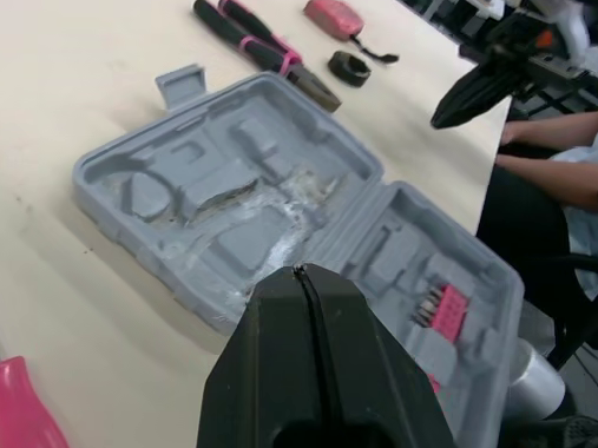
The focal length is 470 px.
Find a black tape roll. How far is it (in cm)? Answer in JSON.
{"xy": [347, 65], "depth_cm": 45.9}
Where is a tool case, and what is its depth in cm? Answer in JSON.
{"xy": [247, 183], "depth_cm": 27.6}
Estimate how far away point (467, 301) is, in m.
0.297
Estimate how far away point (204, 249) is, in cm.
24.3
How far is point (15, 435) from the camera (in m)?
0.151
